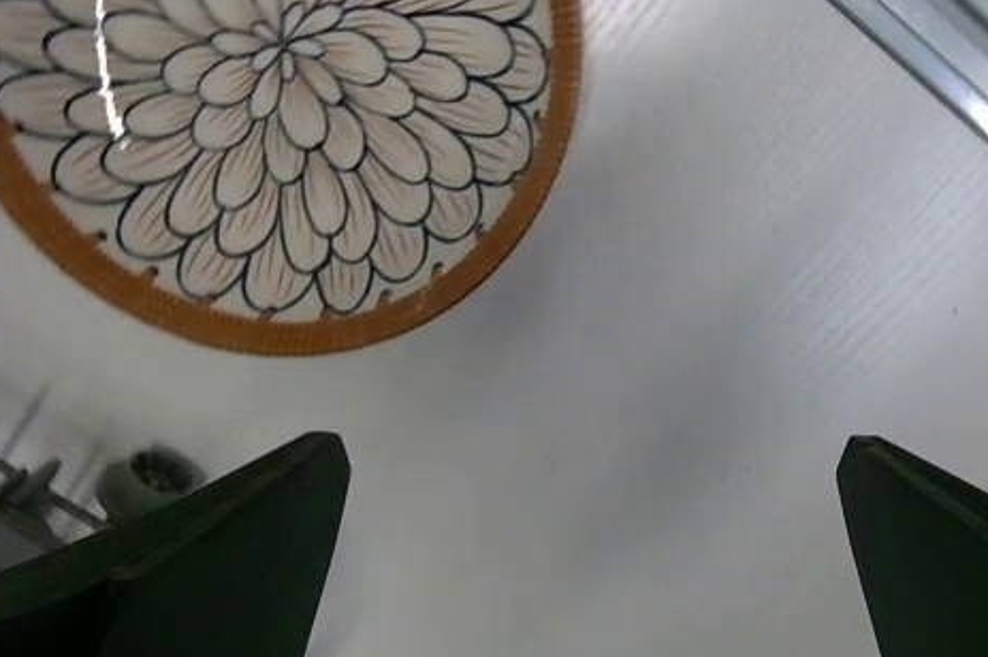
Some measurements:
Along the tool's pointing axis, how far past the tip is the patterned plate at (255, 56) (mm)? Tell me briefly.
Answer: I'd say 183 millimetres.
To grab the patterned plate at (255, 56), do I steer left or right? Tell me briefly.
Answer: Easy: left.
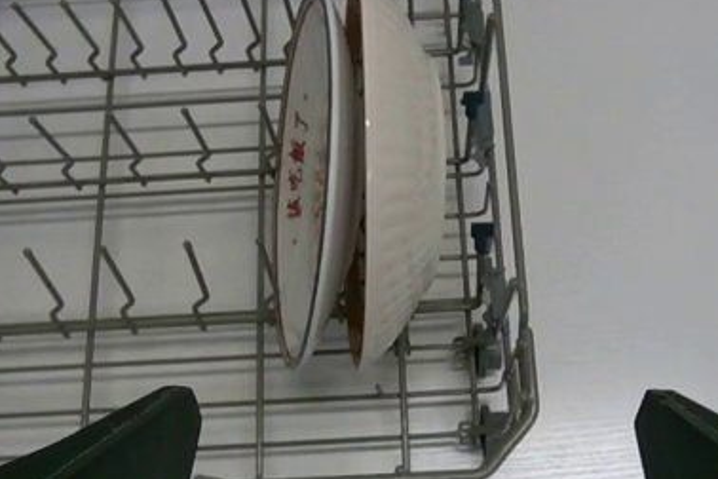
Along the tool's pointing axis, how far past the tip is the cream plate at (306, 105) (mm)? Tell me briefly.
Answer: I'd say 312 millimetres.
To grab the cream plate at (306, 105), do I steer left or right? Tell me briefly.
Answer: Easy: left.
